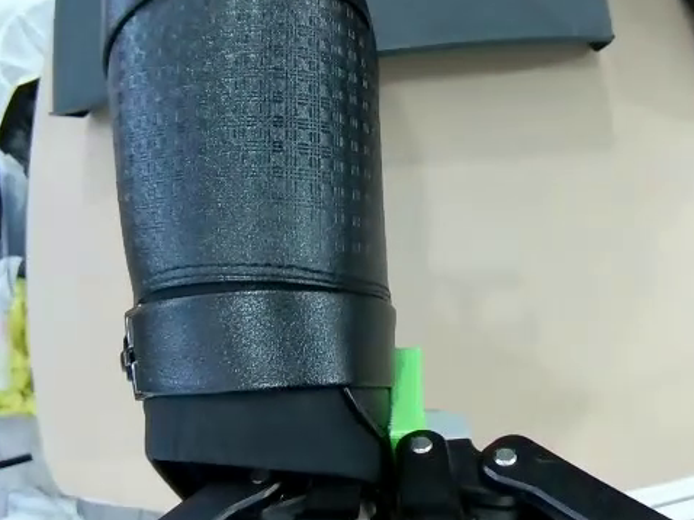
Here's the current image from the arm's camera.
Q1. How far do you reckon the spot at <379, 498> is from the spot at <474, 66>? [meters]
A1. Approximately 0.352 m.

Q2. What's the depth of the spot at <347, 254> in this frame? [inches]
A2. Somewhere near 4.5 in.

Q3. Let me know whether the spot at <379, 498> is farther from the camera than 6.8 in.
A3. no

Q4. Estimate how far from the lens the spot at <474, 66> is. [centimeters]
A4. Approximately 38.2 cm.

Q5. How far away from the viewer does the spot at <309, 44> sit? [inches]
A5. Roughly 4.4 in from the viewpoint.

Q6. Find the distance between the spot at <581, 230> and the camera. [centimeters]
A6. Approximately 35.6 cm.

